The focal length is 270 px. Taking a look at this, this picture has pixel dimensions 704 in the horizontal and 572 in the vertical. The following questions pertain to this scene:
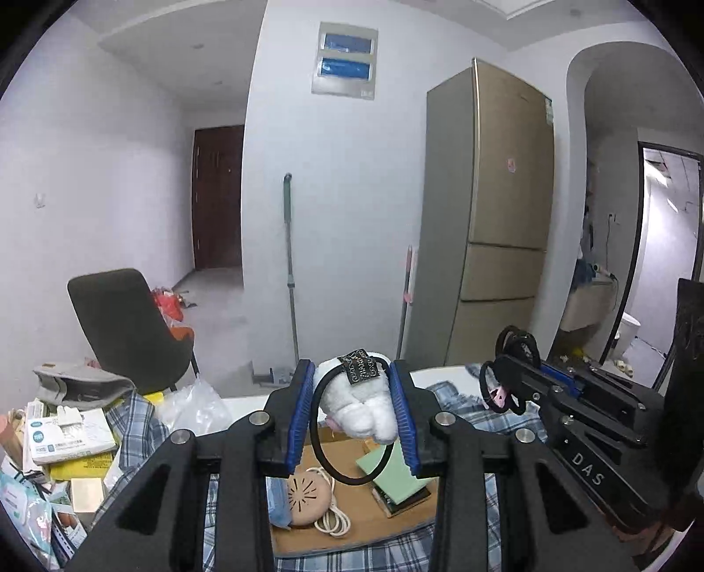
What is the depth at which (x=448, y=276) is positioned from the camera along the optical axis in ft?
3.853

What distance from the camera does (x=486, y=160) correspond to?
2.861 feet

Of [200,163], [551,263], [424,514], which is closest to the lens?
[424,514]

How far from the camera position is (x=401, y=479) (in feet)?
0.905

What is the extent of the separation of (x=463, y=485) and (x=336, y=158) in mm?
1383

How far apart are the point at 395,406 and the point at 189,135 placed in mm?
4237

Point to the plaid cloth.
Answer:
(132,423)

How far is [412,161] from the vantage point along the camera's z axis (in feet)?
4.260

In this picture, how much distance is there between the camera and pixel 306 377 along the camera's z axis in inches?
4.36

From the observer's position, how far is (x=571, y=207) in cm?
113.4

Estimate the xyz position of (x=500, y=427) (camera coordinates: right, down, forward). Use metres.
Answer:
(0.254, 0.223, 0.373)

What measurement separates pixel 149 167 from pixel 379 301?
2.637 m

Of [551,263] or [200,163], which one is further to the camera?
[200,163]

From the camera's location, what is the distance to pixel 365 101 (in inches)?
44.46

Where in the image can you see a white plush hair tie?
[361, 407]

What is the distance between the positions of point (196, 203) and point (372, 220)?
10.592ft

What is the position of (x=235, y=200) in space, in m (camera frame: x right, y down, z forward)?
(-1.656, -1.380, 3.440)

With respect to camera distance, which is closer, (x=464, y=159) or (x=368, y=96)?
(x=464, y=159)

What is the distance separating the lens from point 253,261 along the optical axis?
4.276 ft

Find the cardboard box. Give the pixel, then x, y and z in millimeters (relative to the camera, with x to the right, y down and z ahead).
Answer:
(356, 520), at (6, 278, 252)
